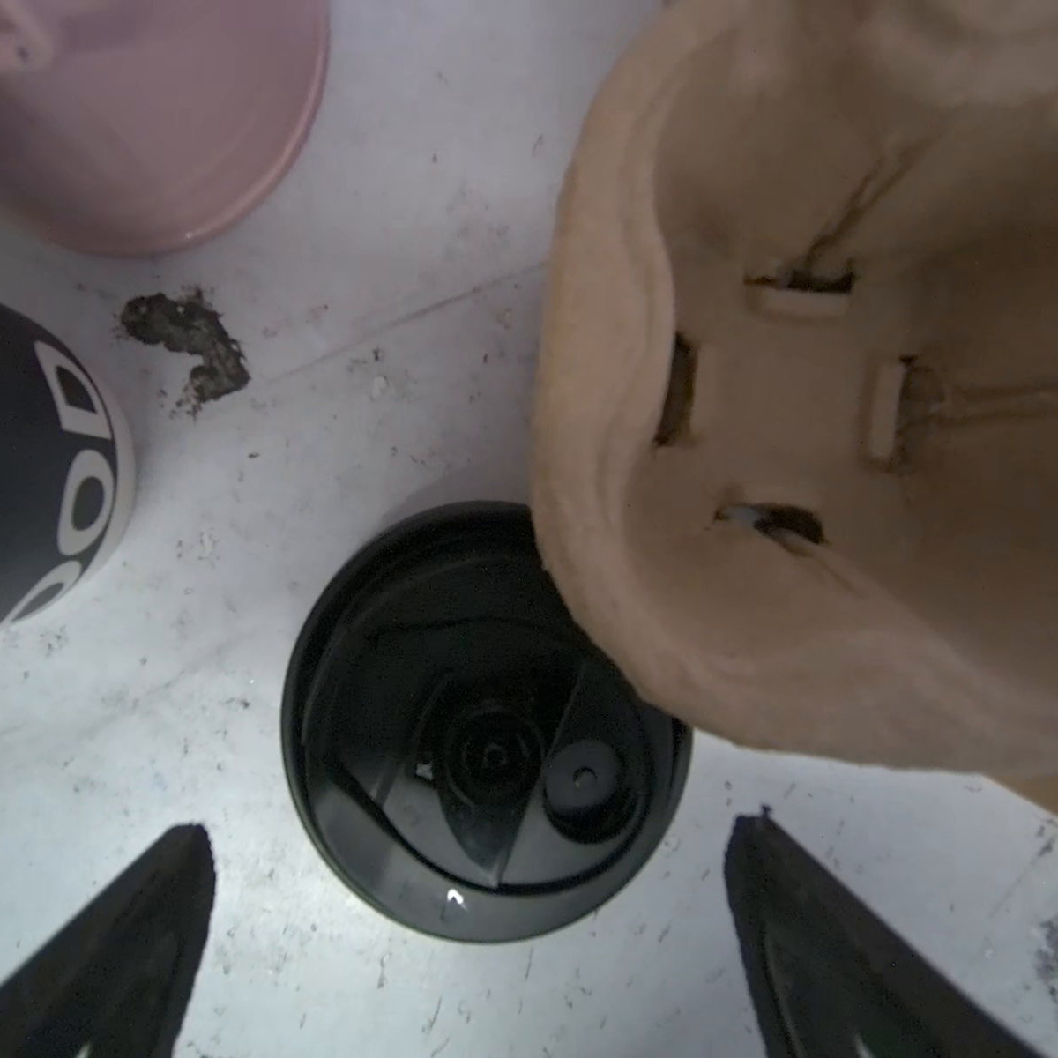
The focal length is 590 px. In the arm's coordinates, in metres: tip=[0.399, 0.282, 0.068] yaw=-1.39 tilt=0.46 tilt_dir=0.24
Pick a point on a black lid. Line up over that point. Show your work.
Black lid: at (485, 724)
Spot straight below the gripper: (461, 788)
Error right in the image ≈ 0.005 m
Error up in the image ≈ 0.012 m
Image right, in the arm's axes = (cos(yaw), sin(yaw)) = (cos(-1.39), sin(-1.39)) = (0.180, -0.984)
Image up, in the arm's axes = (-sin(yaw), cos(yaw)) = (0.984, 0.180)
Move = error right · image right + error up · image up = 0.005 · (0.180, -0.984) + 0.012 · (0.984, 0.180) = (0.013, -0.003) m
New position = tip + move = (0.399, 0.282) + (0.013, -0.003) = (0.412, 0.279) m
Length of the move = √(0.013² + (-0.003)²) = 0.013 m
Lined up before the move (within 0.02 m)? 0.013 < 0.02, so yes
